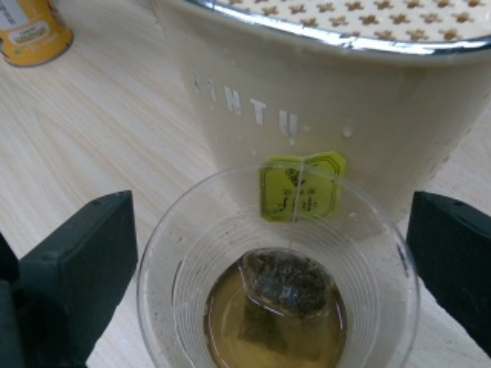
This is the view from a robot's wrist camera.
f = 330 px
Operator: Estimate the camera's range to the yellow tag at (301, 193).
Robot: ~11.2 centimeters
Operator: Planning a pinch grasp: is the yellow tag at (301, 193) narrower than the 1 centimeter finger gap? (yes/no)
Robot: No
Operator: I'd like the distance from the camera to the can at (22, 25).
Robot: ~27.8 centimeters
